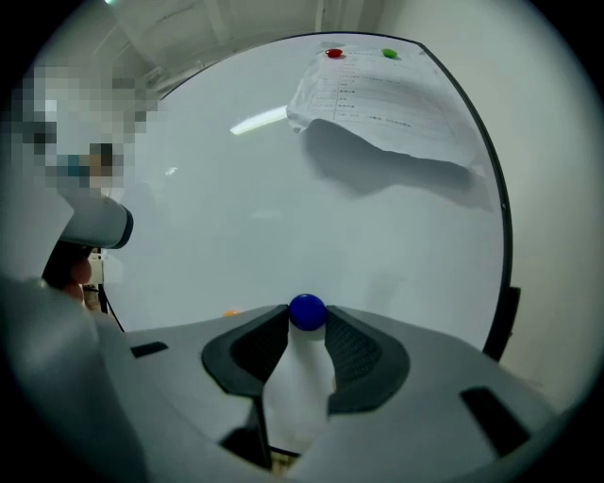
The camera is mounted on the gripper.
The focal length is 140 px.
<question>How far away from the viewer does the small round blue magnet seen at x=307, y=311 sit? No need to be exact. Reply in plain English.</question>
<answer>Around 0.10 m.</answer>
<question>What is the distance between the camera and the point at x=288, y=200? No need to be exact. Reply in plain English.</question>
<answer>It's about 0.12 m away.</answer>
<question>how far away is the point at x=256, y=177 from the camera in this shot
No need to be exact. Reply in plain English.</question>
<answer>Its depth is about 0.13 m.</answer>
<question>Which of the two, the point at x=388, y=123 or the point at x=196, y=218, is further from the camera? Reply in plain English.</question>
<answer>The point at x=196, y=218 is more distant.</answer>
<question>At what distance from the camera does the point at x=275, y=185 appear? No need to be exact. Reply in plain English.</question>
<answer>The camera is 0.12 m from the point at x=275, y=185.</answer>
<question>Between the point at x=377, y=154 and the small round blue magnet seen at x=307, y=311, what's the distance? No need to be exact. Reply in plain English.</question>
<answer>That's roughly 0.15 m.</answer>
